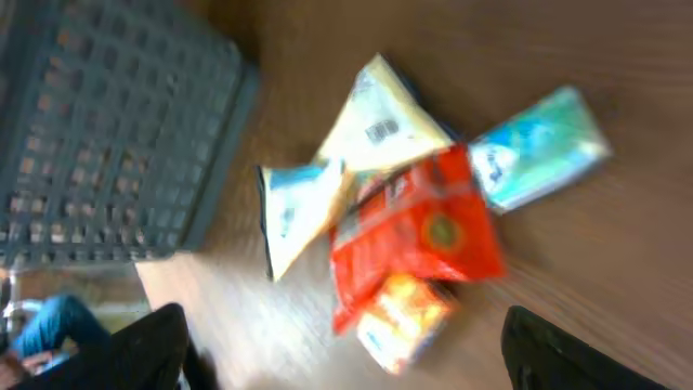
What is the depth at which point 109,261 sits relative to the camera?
18.36 inches

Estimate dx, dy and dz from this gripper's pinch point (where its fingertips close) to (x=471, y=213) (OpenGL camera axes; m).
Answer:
(0.092, 0.020, -0.158)

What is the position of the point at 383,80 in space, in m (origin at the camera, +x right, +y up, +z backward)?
(0.036, 0.102, -0.316)

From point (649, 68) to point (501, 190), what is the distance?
0.377 feet

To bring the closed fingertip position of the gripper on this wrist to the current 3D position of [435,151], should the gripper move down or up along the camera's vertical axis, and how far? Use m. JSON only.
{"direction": "up", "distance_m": 0.068}

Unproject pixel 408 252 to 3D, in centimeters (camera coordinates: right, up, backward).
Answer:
(4.7, -4.3, -25.3)

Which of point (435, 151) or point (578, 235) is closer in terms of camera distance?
point (578, 235)

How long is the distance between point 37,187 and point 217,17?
0.499 meters

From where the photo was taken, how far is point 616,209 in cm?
21.6

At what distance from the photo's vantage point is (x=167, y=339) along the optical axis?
0.085 meters

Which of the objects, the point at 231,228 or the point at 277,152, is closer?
the point at 277,152

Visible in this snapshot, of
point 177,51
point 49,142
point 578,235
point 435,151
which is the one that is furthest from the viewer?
point 177,51

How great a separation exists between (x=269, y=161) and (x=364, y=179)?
214 millimetres

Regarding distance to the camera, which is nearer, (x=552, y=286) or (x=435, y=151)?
(x=552, y=286)

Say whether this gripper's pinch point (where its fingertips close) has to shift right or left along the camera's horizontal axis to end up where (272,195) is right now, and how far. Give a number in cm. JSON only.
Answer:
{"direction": "left", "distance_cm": 7.0}

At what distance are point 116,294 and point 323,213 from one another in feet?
7.198

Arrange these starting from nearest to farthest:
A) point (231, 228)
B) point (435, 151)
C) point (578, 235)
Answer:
point (578, 235) → point (435, 151) → point (231, 228)

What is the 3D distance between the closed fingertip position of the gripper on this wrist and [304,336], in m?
0.304

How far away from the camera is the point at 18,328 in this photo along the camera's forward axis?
150.4cm

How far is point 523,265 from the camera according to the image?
9.63 inches

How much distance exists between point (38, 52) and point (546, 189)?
0.467m

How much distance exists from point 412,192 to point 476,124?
8.2 cm

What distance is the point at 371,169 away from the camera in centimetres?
29.6

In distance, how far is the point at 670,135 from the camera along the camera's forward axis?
0.206m

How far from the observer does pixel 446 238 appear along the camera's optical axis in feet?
0.813

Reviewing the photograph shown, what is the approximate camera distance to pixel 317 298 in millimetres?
371

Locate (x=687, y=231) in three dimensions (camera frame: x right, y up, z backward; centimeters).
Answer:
(19.0, -2.1, -19.3)
